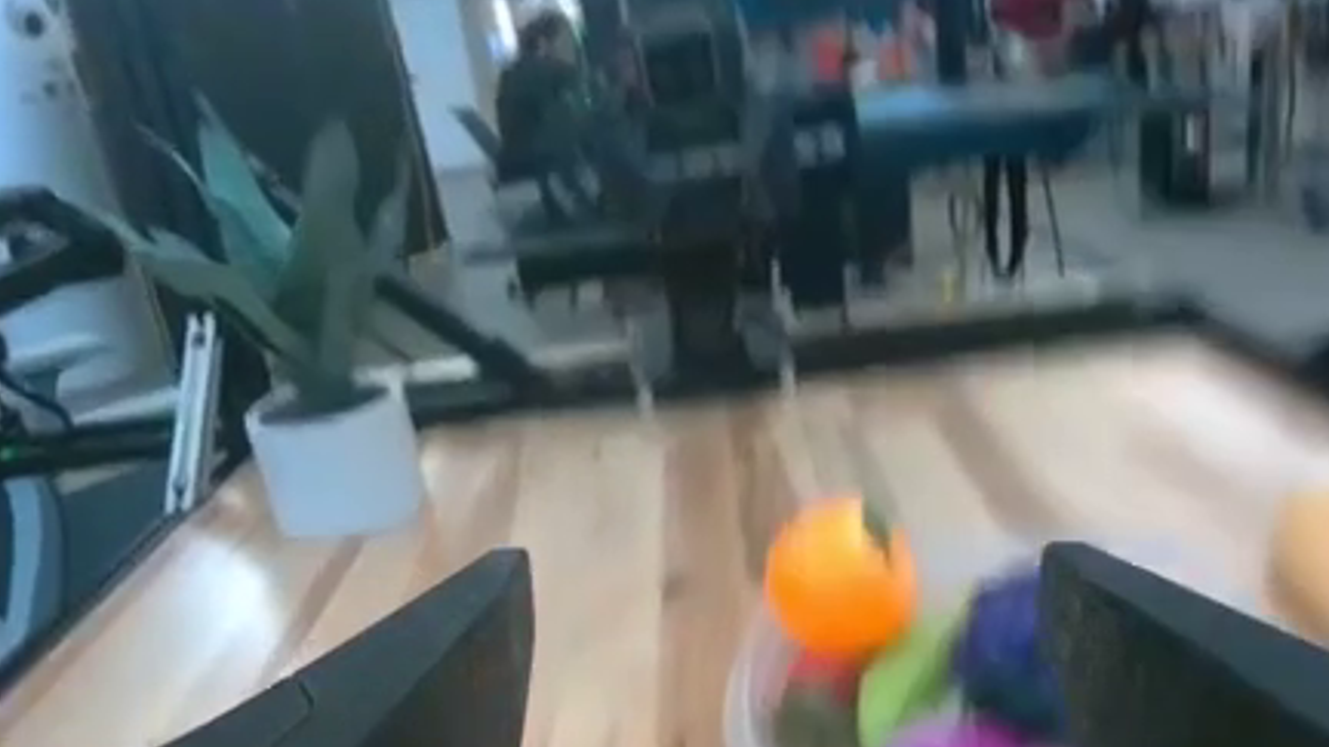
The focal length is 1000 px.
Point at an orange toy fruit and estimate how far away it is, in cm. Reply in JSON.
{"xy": [835, 564], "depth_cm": 34.6}
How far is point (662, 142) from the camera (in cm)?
58.2
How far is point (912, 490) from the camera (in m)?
0.566
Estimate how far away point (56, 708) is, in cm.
46.1
